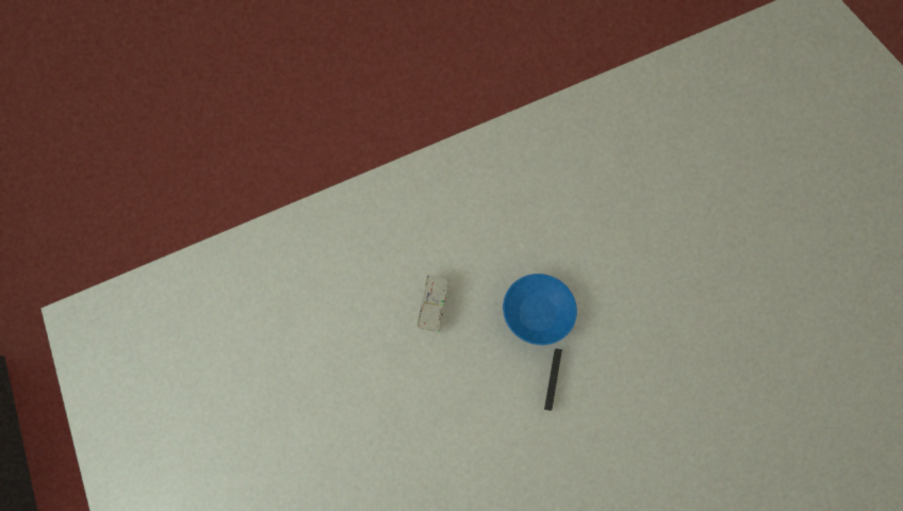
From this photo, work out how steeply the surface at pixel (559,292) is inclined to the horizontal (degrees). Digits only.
46
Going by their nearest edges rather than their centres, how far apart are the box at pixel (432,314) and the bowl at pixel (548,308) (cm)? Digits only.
9
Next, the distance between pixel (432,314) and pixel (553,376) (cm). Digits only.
20
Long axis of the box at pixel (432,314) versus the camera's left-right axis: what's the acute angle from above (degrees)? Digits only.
80
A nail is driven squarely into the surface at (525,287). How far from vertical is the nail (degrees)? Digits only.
44
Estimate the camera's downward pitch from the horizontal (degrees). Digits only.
69
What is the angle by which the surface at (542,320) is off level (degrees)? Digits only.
0
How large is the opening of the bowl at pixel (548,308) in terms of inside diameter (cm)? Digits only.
11
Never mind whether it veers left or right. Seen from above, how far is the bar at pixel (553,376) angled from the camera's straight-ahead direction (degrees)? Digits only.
14
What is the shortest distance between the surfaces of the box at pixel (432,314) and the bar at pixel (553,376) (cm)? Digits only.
18
